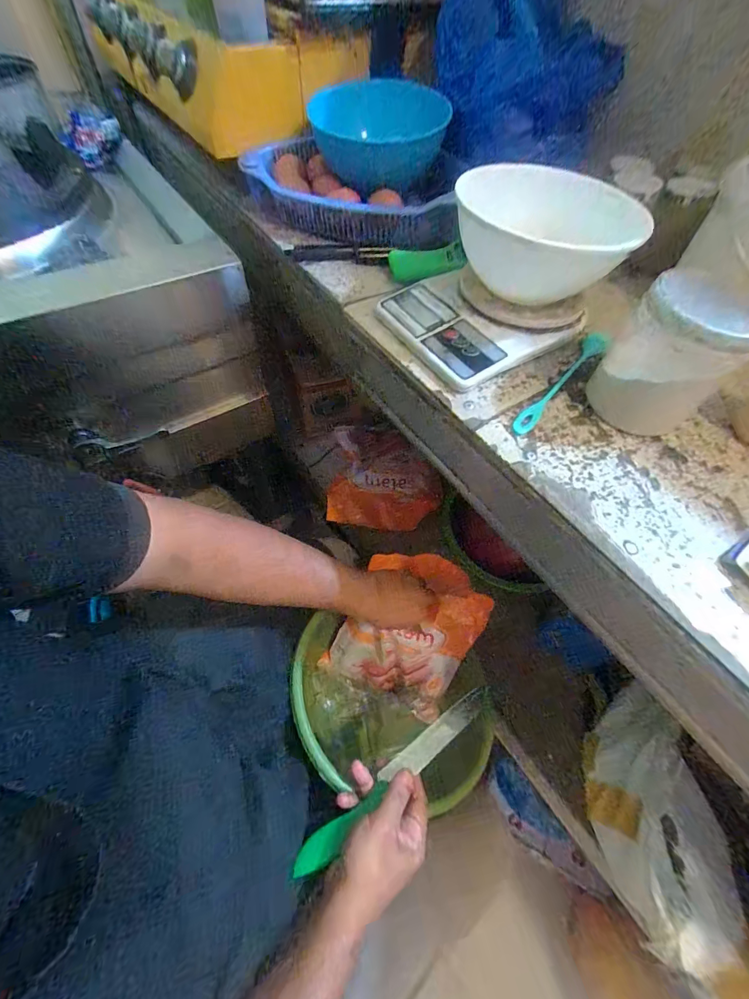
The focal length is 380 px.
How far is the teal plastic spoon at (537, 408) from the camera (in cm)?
37.2
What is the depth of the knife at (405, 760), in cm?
40.9
